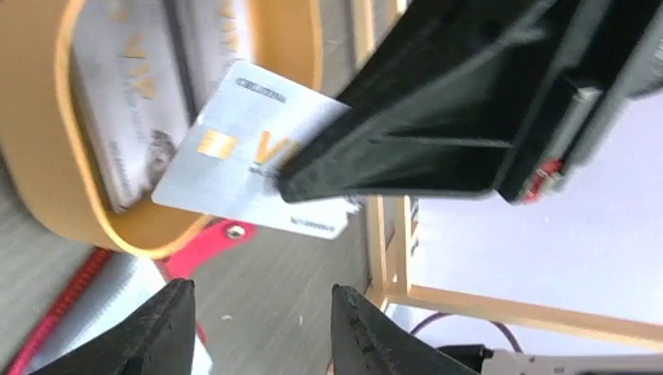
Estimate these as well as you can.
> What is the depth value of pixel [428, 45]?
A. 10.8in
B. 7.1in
B
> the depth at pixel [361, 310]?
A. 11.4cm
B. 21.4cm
A
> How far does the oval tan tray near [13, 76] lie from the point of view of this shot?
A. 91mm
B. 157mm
B
